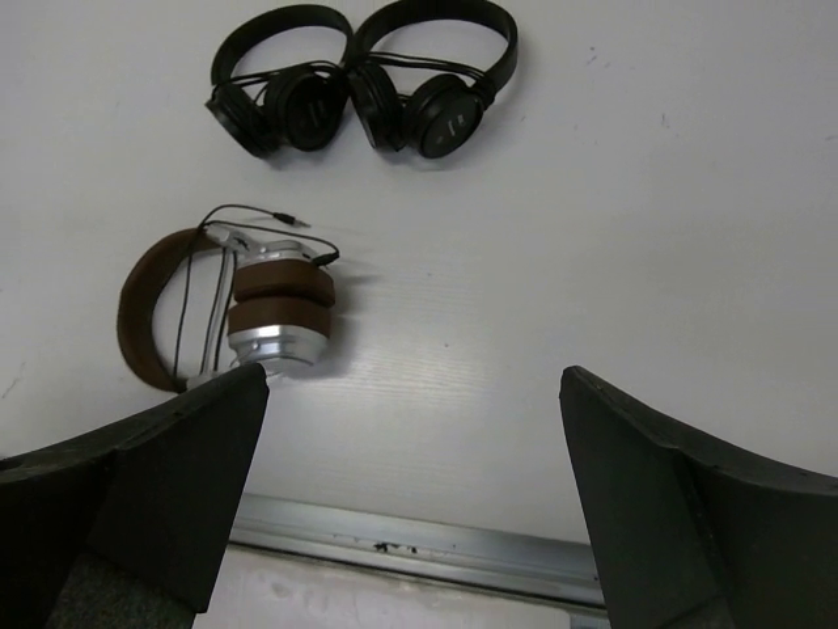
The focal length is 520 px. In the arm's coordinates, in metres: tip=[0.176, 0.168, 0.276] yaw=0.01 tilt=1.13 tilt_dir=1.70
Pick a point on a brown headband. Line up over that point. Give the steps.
Brown headband: pixel (149, 275)
Where the gripper would land: (508, 415)
Error right in the picture: about -0.323 m
Error up in the picture: about 0.128 m
Picture right, in the arm's axes = (cos(yaw), sin(yaw)) = (cos(0.01), sin(0.01)) = (1.000, 0.010)
Picture up, in the arm's axes = (-sin(yaw), cos(yaw)) = (-0.010, 1.000)
Move = error right * picture right + error up * picture up = -0.323 * (1.000, 0.010) + 0.128 * (-0.010, 1.000) = (-0.324, 0.125) m
New position = tip + move = (0.176, 0.168) + (-0.324, 0.125) = (-0.148, 0.293) m
Length of the move = sqrt((-0.324)^2 + 0.125^2) = 0.347 m
Lined up before moving (within 0.02 m)? 0.347 >= 0.02, so no
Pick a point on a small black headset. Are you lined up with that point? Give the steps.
Small black headset: pixel (435, 121)
Where the gripper would land: (508, 415)
Error right in the picture: about -0.043 m
Error up in the picture: about 0.224 m
Picture right, in the arm's axes = (cos(yaw), sin(yaw)) = (cos(0.01), sin(0.01)) = (1.000, 0.010)
Picture up, in the arm's axes = (-sin(yaw), cos(yaw)) = (-0.010, 1.000)
Move = error right * picture right + error up * picture up = -0.043 * (1.000, 0.010) + 0.224 * (-0.010, 1.000) = (-0.045, 0.224) m
New position = tip + move = (0.176, 0.168) + (-0.045, 0.224) = (0.131, 0.392) m
Length of the move = sqrt((-0.045)^2 + 0.224^2) = 0.228 m
Lined up (within 0.02 m)? 0.228 >= 0.02, so no
